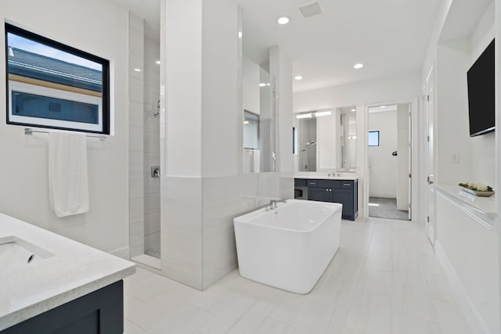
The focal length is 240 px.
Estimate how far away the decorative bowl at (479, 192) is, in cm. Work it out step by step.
Edge pixels: (461, 189), (494, 194)
Physical span ≈ 24.1 cm
Span in pixels = √((494 - 461)² + (194 - 189)²) = 33 px
Distance = focal length · physical span / span in pixels = 240 · 24.1 / 33 = 175.3 cm
